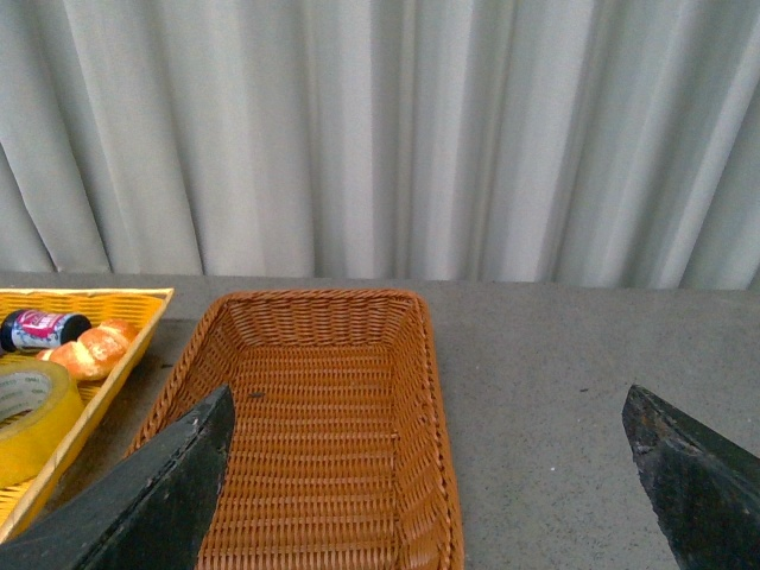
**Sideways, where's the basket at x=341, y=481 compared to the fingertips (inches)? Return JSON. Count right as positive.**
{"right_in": -1.6}

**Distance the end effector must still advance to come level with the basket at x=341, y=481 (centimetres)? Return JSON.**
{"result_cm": 19.0}

